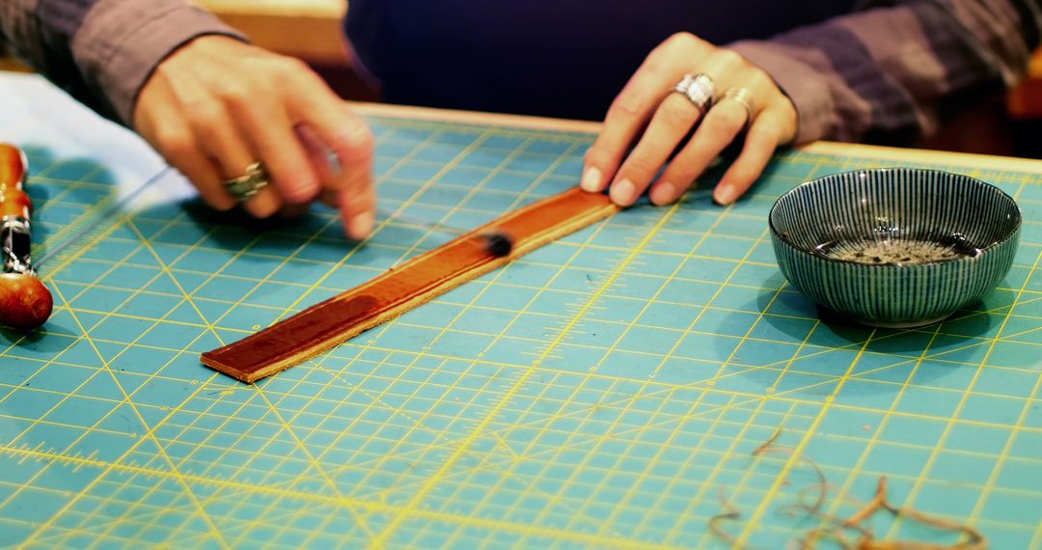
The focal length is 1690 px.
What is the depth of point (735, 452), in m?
0.718
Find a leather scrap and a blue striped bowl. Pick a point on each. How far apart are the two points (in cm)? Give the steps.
Leather scrap: at (405, 288), depth ~ 84.9 cm
Blue striped bowl: at (894, 243), depth ~ 82.7 cm
Offset across the image ~ 24.2 cm
Depth offset = 84.9 - 82.7 = 2.2 cm
Distance = sqrt(offset across the image**2 + depth offset**2) = sqrt(24.2**2 + 2.2**2) = 24.3 cm
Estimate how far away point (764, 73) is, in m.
0.961
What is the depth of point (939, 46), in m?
1.017
